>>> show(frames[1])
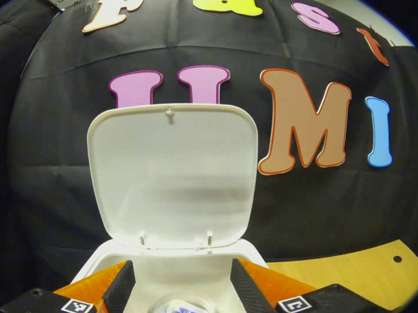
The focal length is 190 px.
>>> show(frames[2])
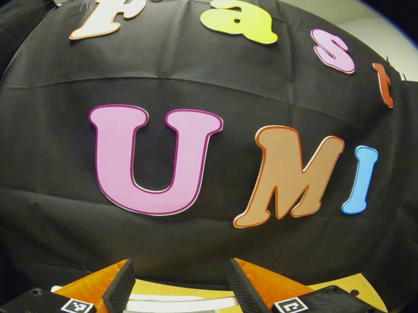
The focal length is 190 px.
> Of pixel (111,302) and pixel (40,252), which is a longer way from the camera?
pixel (40,252)
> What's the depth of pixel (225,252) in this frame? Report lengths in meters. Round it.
~0.47 meters
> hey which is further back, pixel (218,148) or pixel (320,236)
pixel (320,236)
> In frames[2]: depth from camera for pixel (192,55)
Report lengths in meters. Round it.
~0.39 meters
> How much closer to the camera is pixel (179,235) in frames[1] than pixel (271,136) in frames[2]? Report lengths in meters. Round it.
0.17 meters
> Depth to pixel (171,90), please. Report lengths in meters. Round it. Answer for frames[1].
~0.42 meters
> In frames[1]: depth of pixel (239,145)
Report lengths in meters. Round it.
~0.19 meters
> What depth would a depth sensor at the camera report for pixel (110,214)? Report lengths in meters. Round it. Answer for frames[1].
~0.19 meters
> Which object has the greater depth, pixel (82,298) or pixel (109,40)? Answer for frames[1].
pixel (109,40)
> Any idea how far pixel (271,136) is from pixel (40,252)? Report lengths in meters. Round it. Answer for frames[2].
~0.81 meters
